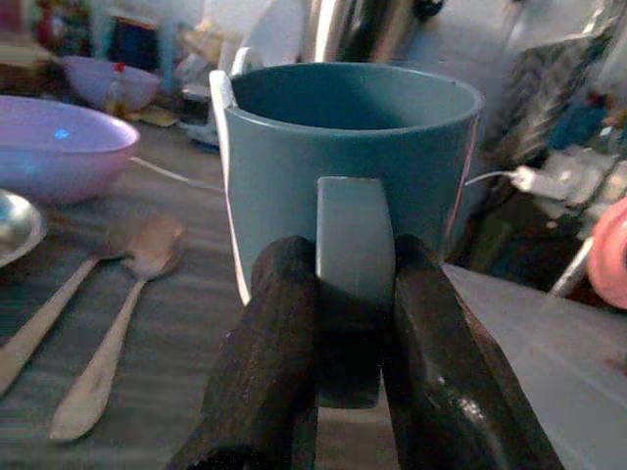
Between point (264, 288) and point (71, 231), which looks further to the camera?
point (71, 231)

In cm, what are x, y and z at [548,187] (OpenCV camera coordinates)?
(31.4, -5.5, 52.8)

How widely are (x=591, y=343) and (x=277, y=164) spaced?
433 mm

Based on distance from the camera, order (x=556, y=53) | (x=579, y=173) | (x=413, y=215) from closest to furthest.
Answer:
(x=413, y=215) → (x=579, y=173) → (x=556, y=53)

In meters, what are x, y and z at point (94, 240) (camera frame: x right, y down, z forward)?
(-0.166, 0.009, 0.300)

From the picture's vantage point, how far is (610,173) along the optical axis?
48.7 centimetres

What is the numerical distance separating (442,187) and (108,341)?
0.209 m

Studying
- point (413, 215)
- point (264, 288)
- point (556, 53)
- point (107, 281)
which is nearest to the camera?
point (264, 288)

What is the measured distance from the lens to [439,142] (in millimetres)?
92

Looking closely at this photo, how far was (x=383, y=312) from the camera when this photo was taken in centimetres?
7.2

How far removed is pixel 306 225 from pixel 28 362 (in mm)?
193

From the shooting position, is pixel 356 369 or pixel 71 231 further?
pixel 71 231

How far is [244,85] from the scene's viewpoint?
13.9 centimetres

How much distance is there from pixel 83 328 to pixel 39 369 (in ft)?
0.111

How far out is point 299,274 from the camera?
0.232 ft

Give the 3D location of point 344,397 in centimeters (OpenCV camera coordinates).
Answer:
(0.7, 3.7, 8.6)

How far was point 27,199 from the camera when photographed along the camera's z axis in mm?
283

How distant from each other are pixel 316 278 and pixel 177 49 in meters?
0.729

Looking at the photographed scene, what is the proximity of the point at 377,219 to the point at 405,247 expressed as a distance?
0.012 m

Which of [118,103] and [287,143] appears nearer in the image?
[287,143]

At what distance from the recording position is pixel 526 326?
391 mm

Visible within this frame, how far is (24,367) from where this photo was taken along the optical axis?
7.80 inches

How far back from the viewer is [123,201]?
14.29 inches
